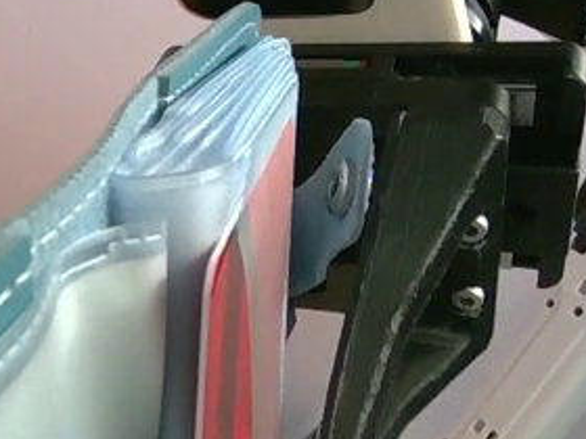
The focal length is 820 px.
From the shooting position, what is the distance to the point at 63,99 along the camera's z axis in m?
0.807

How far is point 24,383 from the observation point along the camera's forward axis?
0.074 m

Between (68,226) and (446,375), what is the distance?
0.124 meters

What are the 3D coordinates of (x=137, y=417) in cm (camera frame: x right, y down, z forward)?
(-1.7, 2.2, 8.9)

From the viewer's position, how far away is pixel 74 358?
0.261 ft

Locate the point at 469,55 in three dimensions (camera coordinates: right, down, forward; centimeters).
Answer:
(3.9, -3.7, 19.3)

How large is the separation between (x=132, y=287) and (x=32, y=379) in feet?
0.056

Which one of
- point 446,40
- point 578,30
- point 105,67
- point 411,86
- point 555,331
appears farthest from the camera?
point 105,67

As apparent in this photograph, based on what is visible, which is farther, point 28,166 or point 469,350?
point 28,166

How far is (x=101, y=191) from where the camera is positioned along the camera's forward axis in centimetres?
9.3

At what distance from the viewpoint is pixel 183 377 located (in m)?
0.093

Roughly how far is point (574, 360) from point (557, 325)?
0.023 metres

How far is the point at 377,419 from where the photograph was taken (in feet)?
0.506

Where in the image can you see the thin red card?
(250, 335)

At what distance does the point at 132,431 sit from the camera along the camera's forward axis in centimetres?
8.8

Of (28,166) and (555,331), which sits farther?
(28,166)

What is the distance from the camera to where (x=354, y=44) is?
8.01 inches

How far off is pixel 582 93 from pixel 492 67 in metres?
0.020
